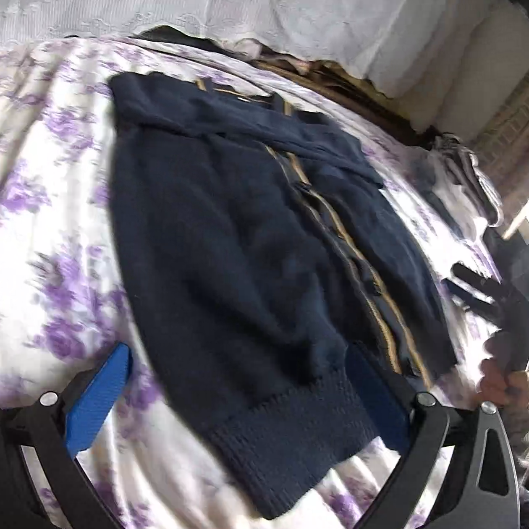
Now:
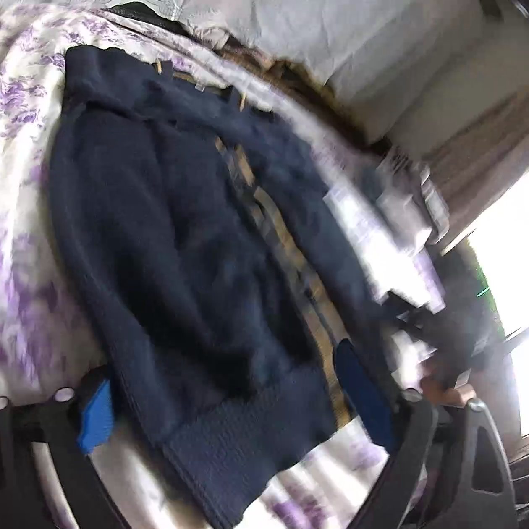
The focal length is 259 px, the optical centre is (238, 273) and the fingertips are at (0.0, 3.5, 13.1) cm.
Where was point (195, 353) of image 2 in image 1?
[260, 345]
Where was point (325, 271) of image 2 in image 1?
[385, 263]
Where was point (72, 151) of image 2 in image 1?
[132, 170]
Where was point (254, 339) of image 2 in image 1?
[317, 330]
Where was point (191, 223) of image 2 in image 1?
[253, 227]
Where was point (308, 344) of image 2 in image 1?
[372, 332]
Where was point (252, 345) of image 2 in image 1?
[315, 336]
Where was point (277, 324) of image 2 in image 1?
[340, 314]
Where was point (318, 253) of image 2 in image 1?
[378, 246]
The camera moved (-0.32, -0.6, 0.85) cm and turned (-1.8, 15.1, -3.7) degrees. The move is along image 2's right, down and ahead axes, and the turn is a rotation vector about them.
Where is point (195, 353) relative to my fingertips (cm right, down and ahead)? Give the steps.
In image 1: (260, 345)
Lens distortion: small
With the camera's turn undone = (260, 345) rotated by (1.8, -15.1, 3.7) degrees = (187, 336)
Disparity in y = 336 - 353 = -17 px
Pixels from centre = 336 - 273 = 63 px
Depth = (focal length * move down - pixels from centre * move ahead) / disparity = (259 * (-0.6) - 63 * 0.85) / (-17) = (-155.4 - 53.55) / (-17) = -208.95 / (-17) = 12.3 cm
Right of the camera: about -2.1 cm
Down from the camera: about 3.9 cm
Offset = (right, down, depth) - fingertips = (-2.1, 3.9, 12.3) - (0.0, 3.5, 13.1) = (-2.1, 0.4, -0.8) cm
Between the fingers? maybe
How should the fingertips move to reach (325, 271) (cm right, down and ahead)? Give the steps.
In image 1: (385, 263)
Lens distortion: too large to triangulate
Estimated depth: about 21.6 cm
Right of the camera: about 7.5 cm
Down from the camera: about -0.2 cm
Offset = (right, down, depth) - fingertips = (7.5, -0.2, 21.6) - (0.0, 3.5, 13.1) = (7.5, -3.7, 8.5) cm
Between the fingers? no
